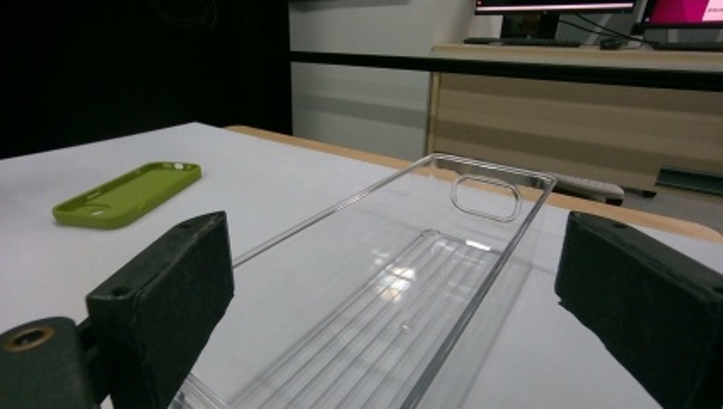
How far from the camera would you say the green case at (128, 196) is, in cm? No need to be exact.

40 cm.

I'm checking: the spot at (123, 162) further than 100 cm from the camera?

No.

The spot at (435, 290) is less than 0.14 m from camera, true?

No.

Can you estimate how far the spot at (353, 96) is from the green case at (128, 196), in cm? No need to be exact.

142 cm.

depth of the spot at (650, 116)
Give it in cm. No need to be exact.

113 cm.

